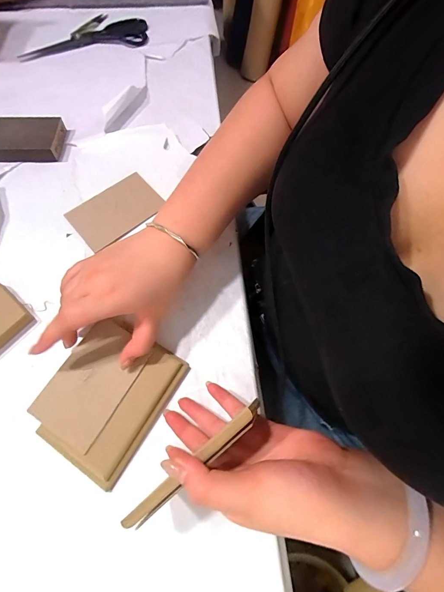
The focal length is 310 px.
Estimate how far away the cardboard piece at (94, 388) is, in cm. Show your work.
Edge pixels: (130, 333), (53, 434)
Actual size parallel to the image plane ~ 13.2 cm
Size in the image = sqrt((130 - 53)**2 + (434 - 333)**2) = 127 px
Depth = focal length * actual size / size in the image = 310 * 13.2 / 127 = 32.2 cm
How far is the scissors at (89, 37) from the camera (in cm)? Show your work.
Edge pixels: (18, 55), (148, 40)
Actual size parallel to the image plane ~ 25.6 cm
Size in the image = sqrt((148 - 18)**2 + (55 - 40)**2) = 131 px
Depth = focal length * actual size / size in the image = 310 * 25.6 / 131 = 60.6 cm
